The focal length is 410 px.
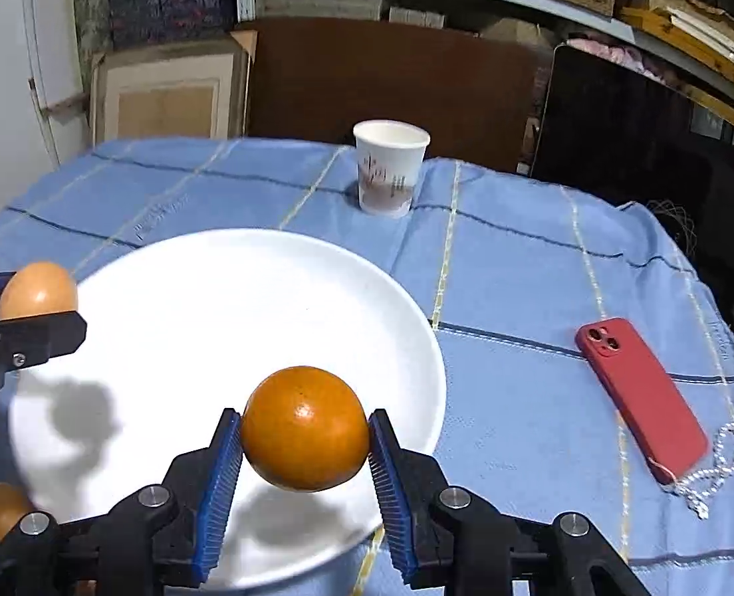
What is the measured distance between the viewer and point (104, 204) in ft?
1.29

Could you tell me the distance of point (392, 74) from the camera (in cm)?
105.2

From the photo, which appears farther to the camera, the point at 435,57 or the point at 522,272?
the point at 435,57

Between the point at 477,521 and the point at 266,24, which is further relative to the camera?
the point at 266,24

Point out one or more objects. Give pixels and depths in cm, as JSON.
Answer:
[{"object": "deeper orange fruit", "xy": [306, 427], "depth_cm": 10.0}, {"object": "red phone", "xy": [640, 399], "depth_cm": 25.5}]

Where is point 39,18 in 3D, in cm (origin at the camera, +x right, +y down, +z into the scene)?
(-103.6, -98.3, 78.8)

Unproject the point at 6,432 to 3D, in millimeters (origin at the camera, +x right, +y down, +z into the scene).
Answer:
(-235, 89, 181)

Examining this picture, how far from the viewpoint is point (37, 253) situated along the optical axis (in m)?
0.32

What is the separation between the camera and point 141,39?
112.8 centimetres

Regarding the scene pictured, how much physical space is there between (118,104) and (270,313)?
1.35 m

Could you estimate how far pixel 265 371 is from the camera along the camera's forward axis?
247mm

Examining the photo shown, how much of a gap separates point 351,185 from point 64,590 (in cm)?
45.0

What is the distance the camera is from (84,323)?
135 millimetres

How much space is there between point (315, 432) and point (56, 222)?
440 mm

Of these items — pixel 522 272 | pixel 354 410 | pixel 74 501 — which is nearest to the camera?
pixel 354 410

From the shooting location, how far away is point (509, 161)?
1135mm

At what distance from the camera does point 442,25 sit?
99.7cm

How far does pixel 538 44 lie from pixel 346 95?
0.61 m
